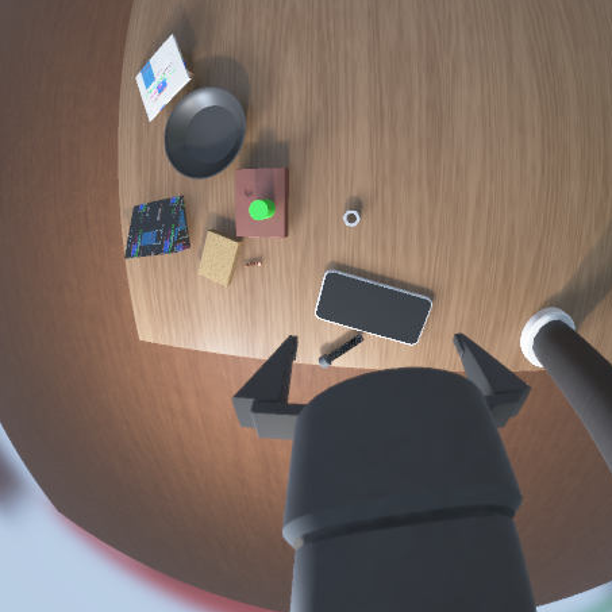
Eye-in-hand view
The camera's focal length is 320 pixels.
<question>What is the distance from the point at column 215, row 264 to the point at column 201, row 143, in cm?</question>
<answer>17.4 cm.</answer>
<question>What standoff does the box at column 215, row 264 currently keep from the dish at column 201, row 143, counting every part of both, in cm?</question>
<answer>7.1 cm.</answer>
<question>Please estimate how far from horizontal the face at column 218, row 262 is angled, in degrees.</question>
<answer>0°.</answer>
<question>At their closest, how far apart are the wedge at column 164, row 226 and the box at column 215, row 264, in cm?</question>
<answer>2.9 cm.</answer>
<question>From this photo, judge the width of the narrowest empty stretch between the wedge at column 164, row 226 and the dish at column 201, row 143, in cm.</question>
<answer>4.0 cm.</answer>
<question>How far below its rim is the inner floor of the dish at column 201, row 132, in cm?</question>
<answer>2.3 cm.</answer>
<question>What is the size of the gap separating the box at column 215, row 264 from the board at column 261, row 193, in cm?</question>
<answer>0.8 cm.</answer>
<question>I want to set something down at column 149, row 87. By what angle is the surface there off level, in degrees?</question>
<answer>16°.</answer>
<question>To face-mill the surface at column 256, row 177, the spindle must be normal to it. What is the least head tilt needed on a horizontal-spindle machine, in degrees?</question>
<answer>90°.</answer>
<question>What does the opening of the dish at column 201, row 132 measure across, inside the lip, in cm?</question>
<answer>12.6 cm.</answer>
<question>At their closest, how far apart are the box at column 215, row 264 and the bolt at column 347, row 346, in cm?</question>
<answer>16.7 cm.</answer>
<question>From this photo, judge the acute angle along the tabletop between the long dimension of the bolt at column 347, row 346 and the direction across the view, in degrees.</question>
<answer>41°.</answer>
